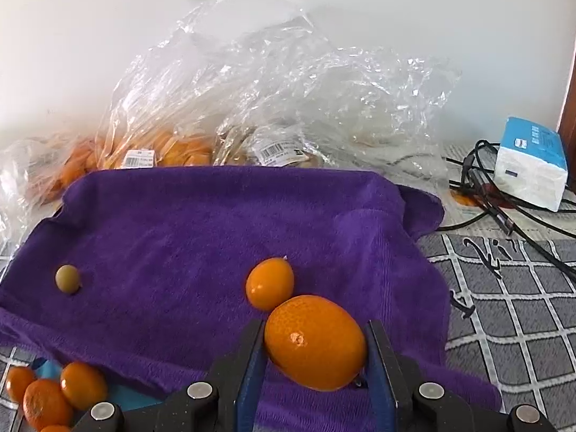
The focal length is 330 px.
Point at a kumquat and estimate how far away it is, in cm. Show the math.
Location: (269, 282)
Endpoints: (248, 300), (291, 268)
Span in the image = √((291 − 248)² + (300 − 268)²) = 54 px
True span ≈ 3.6 cm
Distance = focal length × true span / span in the image = 330 × 3.6 / 54 = 22.0 cm
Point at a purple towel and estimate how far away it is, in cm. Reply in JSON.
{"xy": [202, 233], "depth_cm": 28.1}
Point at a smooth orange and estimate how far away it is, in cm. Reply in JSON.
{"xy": [316, 341], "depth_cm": 9.9}
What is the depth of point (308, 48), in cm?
33.5
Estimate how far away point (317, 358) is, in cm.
9.8
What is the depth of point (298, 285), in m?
0.238
